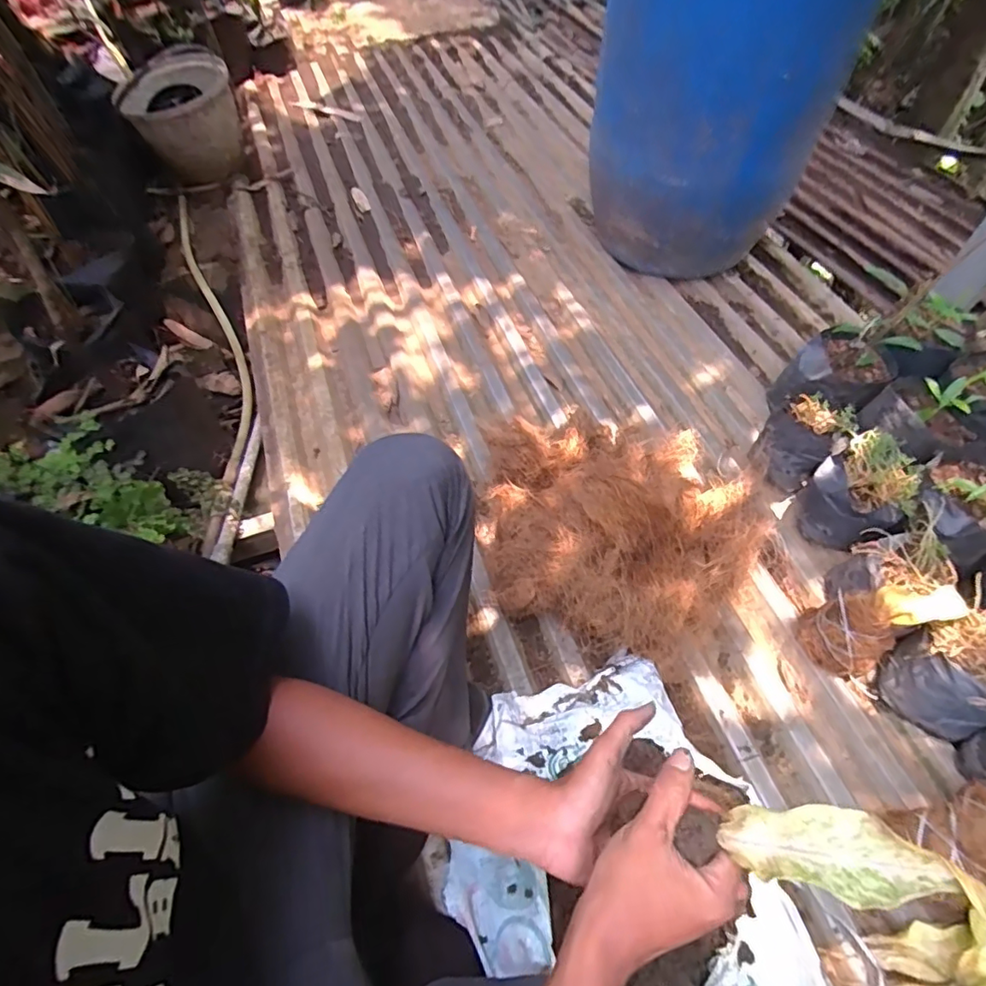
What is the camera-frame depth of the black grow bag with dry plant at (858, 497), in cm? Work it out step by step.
Edges: (797, 495), (918, 495)
True size across the line of sight ≈ 19.3 cm
Size in pixels = 918 - 797 = 121 px
Focal length ≈ 540 px
Distance from the camera = focal length · true size / size in pixels = 540 · 19.3 / 121 = 86.1 cm
